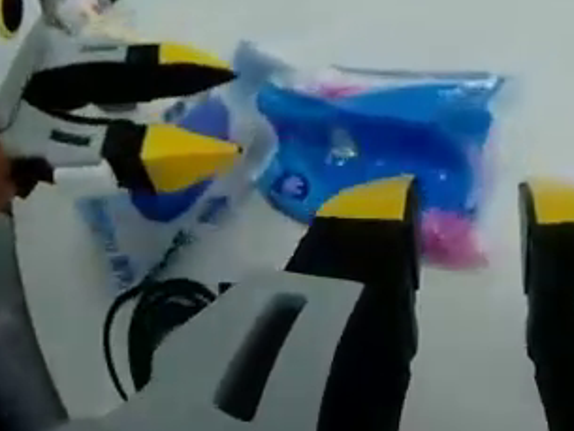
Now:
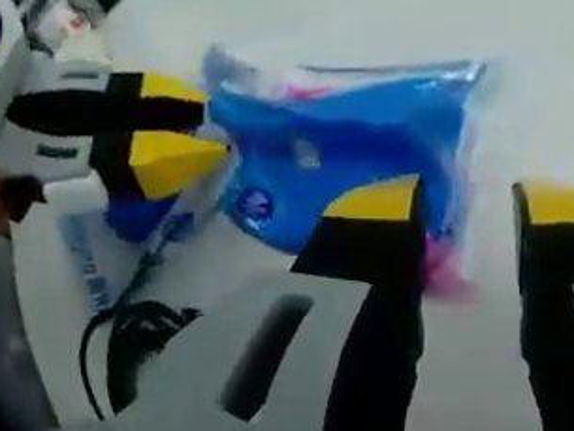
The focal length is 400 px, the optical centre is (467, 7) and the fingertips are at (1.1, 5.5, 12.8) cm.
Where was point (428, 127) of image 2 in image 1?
[455, 126]
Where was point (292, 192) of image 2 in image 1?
[326, 178]
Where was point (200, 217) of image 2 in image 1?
[235, 199]
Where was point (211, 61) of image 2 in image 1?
[242, 56]
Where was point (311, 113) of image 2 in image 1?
[348, 108]
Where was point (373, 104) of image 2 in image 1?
[404, 103]
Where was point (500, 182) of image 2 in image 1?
[515, 177]
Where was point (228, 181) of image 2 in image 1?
[267, 165]
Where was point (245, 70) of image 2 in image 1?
[279, 67]
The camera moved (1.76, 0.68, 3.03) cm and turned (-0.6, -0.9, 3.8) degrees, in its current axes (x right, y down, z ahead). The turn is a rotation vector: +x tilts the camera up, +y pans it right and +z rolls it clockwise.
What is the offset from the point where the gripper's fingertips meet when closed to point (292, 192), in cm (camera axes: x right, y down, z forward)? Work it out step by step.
In image 1: (326, 178)
Lens distortion: too large to triangulate
Estimated depth ≈ 15.5 cm
Right of the camera ≈ -8.0 cm
Down from the camera ≈ 8.4 cm
Offset = (right, down, depth) - fingertips = (-8.0, 8.4, 15.5) - (1.1, 5.5, 12.8) = (-9.1, 2.9, 2.7) cm
Between the fingers? no
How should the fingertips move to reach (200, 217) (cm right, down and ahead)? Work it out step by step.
In image 1: (235, 199)
Lens distortion: too large to triangulate
Estimated depth ≈ 15.8 cm
Right of the camera ≈ -14.5 cm
Down from the camera ≈ 11.4 cm
Offset = (right, down, depth) - fingertips = (-14.5, 11.4, 15.8) - (1.1, 5.5, 12.8) = (-15.6, 5.9, 3.0) cm
Between the fingers? no
